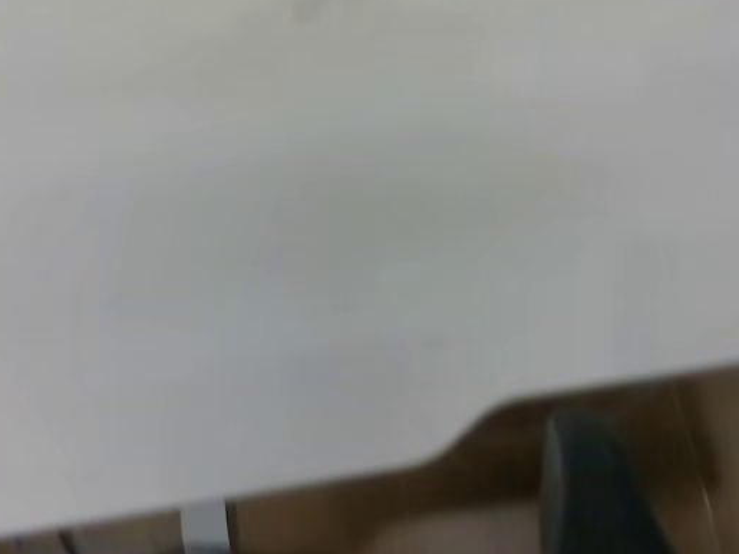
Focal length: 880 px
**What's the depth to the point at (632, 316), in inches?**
18.2 inches

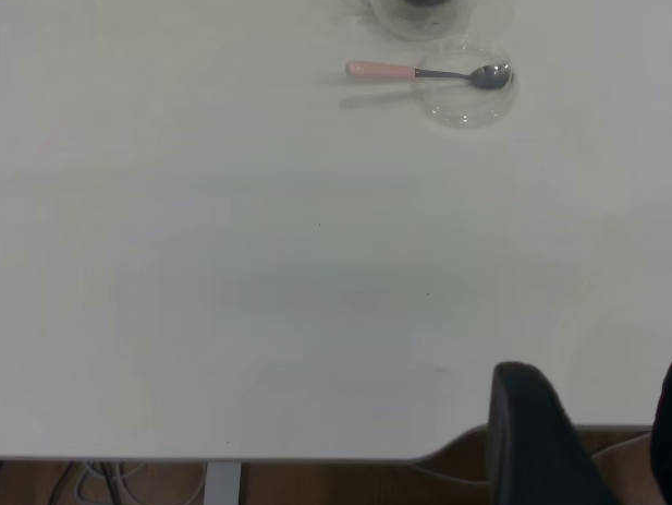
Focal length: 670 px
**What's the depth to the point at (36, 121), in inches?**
22.5 inches

